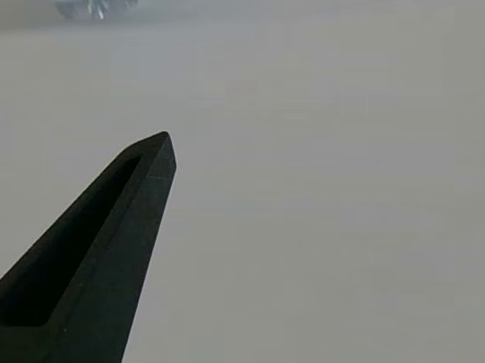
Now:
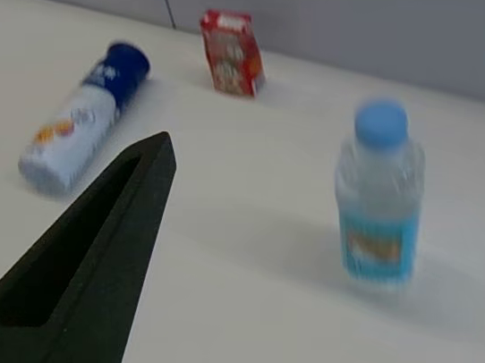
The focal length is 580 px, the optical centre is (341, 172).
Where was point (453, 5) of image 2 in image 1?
out of view
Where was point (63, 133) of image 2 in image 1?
out of view
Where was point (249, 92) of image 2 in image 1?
out of view
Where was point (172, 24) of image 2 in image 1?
out of view
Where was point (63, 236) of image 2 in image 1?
on the gripper
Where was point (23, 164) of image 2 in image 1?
out of view
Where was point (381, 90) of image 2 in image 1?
out of view
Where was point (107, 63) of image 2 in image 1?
out of view
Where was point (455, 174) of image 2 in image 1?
out of view
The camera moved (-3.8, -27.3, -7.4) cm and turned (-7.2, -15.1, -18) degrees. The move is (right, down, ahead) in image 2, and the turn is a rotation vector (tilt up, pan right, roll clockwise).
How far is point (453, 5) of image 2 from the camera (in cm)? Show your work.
Same point in image 1: out of view, so can't triangulate
Depth by eye ~ 51.6 cm
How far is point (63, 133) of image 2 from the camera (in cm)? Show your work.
Same point in image 1: out of view, so can't triangulate
Depth by eye ~ 51.0 cm
